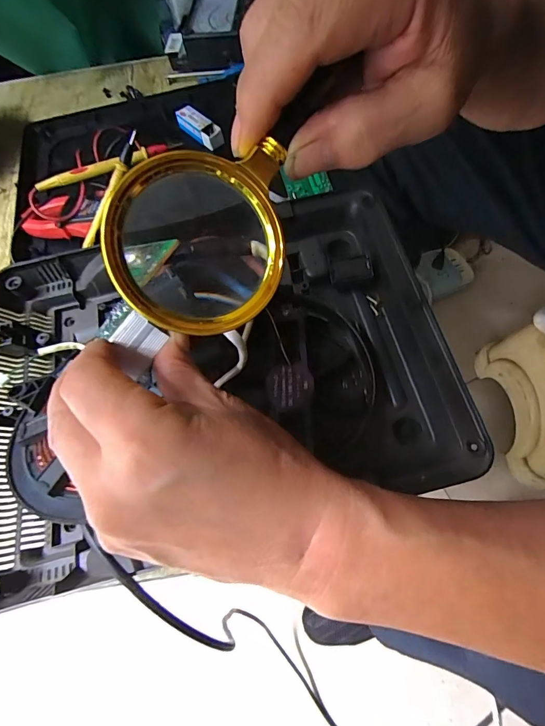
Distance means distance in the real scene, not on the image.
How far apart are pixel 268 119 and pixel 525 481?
0.76 meters

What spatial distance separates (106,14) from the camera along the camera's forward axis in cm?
60.0

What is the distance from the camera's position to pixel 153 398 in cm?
16.2

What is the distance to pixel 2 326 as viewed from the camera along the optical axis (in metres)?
0.35

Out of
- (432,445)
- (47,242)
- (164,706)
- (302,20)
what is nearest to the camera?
(302,20)

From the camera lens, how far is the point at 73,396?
0.16 metres

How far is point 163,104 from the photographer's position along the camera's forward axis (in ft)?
1.66

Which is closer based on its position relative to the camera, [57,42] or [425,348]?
[425,348]

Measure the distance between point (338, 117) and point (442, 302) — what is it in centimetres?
84.1

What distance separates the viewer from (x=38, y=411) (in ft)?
1.05

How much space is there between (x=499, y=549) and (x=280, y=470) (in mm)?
96

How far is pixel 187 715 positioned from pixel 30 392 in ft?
2.25

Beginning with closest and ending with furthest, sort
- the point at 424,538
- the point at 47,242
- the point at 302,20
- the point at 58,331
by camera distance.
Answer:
the point at 302,20
the point at 424,538
the point at 58,331
the point at 47,242

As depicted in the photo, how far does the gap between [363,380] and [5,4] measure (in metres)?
0.59

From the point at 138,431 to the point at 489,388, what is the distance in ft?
2.64

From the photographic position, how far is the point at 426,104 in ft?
0.49

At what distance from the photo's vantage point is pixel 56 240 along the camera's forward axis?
44.1 cm

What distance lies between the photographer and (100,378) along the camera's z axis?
16.3 cm

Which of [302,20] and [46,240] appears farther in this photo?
[46,240]

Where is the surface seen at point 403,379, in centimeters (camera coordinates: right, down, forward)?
(10.9, 1.4, 31.3)

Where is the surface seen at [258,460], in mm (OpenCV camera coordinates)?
(-4, 39, 159)

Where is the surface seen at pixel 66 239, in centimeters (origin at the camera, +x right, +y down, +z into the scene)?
(-21.1, -13.0, 43.5)
